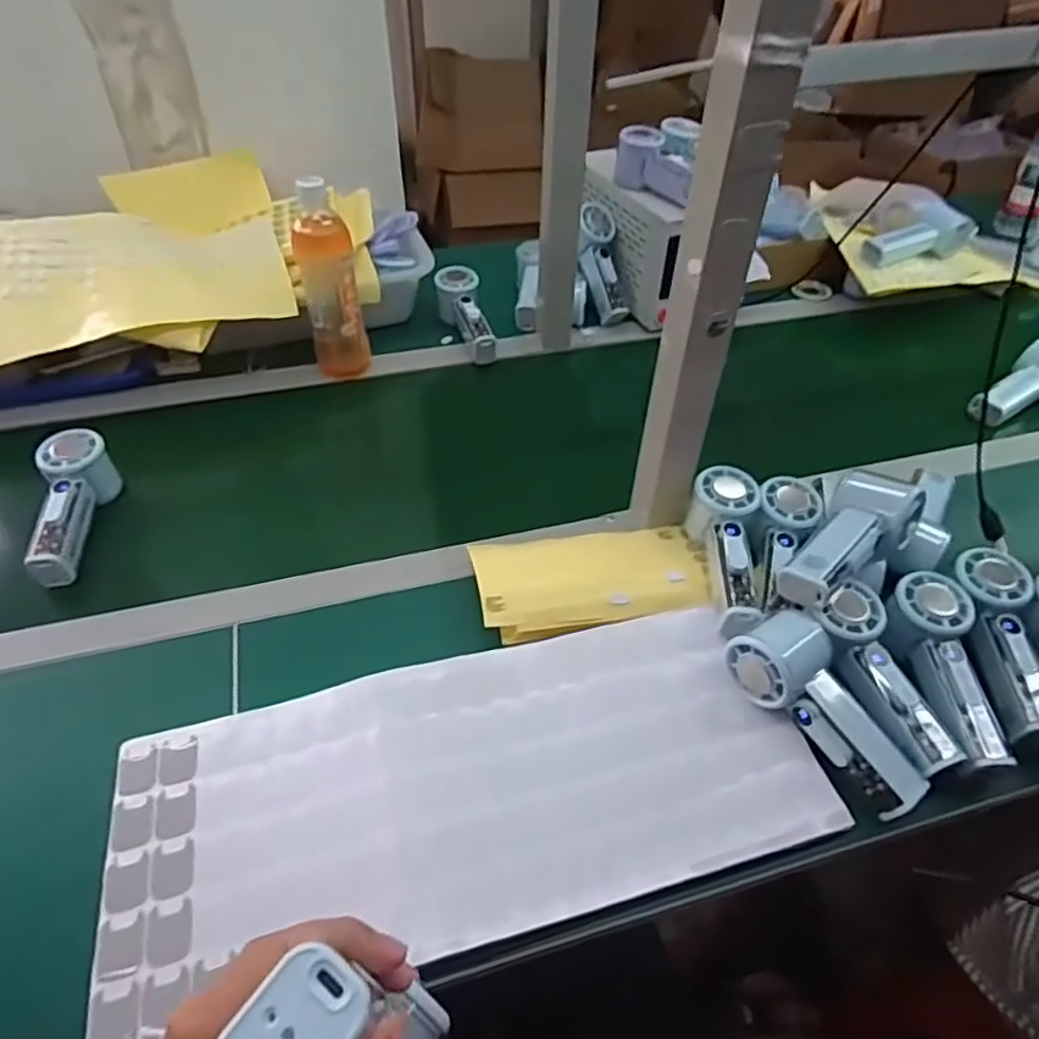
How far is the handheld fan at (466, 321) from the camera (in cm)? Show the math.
Edge pixels: (449, 265), (478, 366)
True size ≈ 13.8 cm
Size in the image = sqrt((478 - 449)^2 + (366 - 265)^2) = 105 px
Focal length ≈ 690 px
Depth = focal length * true size / size in the image = 690 * 13.8 / 105 = 90.7 cm
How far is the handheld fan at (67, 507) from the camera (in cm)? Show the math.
Edge pixels: (81, 427), (65, 587)
True size ≈ 14.7 cm
Size in the image = sqrt((81 - 65)^2 + (587 - 427)^2) = 161 px
Depth = focal length * true size / size in the image = 690 * 14.7 / 161 = 63.0 cm
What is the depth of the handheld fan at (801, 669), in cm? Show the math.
Edge pixels: (759, 625), (892, 819)
True size ≈ 17.3 cm
Size in the image = sqrt((892 - 759)^2 + (819 - 625)^2) = 235 px
Depth = focal length * true size / size in the image = 690 * 17.3 / 235 = 50.8 cm
